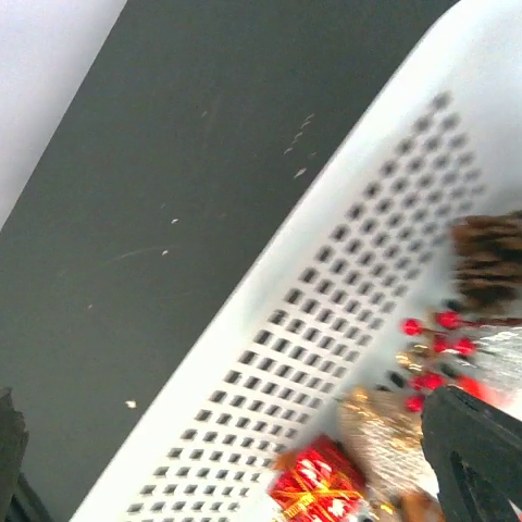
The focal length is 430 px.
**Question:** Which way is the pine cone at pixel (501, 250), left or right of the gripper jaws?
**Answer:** right

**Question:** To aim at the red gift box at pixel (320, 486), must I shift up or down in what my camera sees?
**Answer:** down

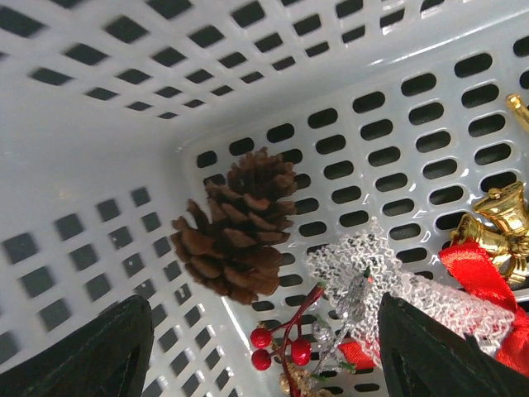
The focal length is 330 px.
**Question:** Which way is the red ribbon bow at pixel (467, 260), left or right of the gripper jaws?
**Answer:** right

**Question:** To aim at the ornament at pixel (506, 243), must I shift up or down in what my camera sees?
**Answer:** up

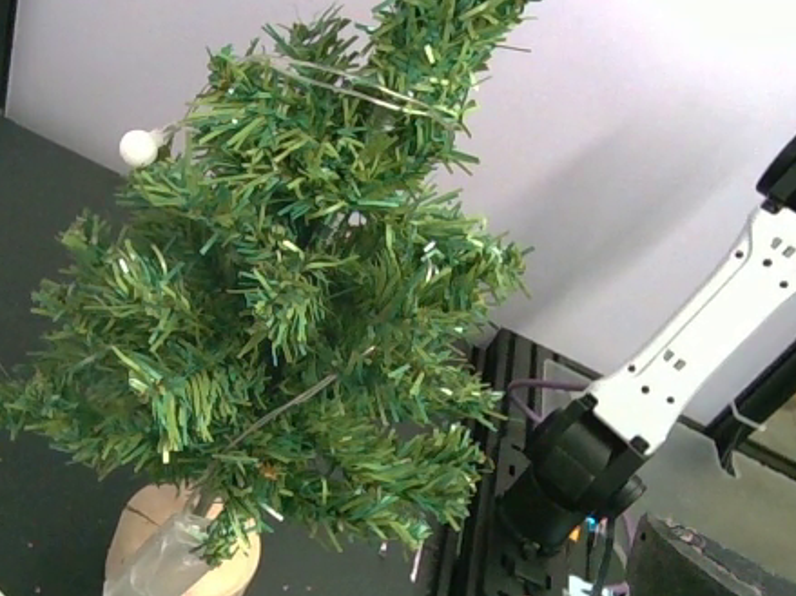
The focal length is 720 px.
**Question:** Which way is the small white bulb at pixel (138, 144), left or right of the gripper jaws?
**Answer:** left

